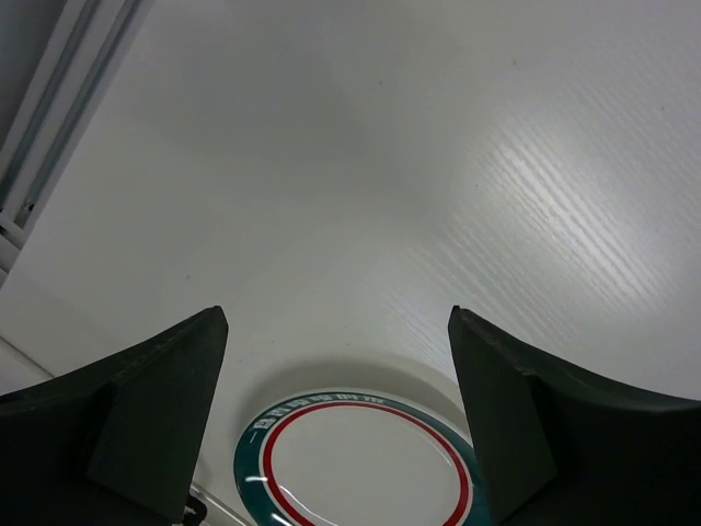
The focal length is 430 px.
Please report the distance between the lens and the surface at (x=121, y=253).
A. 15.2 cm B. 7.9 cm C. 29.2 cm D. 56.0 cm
C. 29.2 cm
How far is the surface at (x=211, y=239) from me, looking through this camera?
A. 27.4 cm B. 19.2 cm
A. 27.4 cm
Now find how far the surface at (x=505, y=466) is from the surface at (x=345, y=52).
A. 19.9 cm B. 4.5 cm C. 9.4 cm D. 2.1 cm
A. 19.9 cm
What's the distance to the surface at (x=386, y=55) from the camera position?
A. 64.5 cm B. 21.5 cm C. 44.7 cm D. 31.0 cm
B. 21.5 cm
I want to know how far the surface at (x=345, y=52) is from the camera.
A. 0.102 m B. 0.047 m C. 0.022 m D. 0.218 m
D. 0.218 m
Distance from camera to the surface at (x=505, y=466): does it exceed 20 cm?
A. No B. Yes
A. No
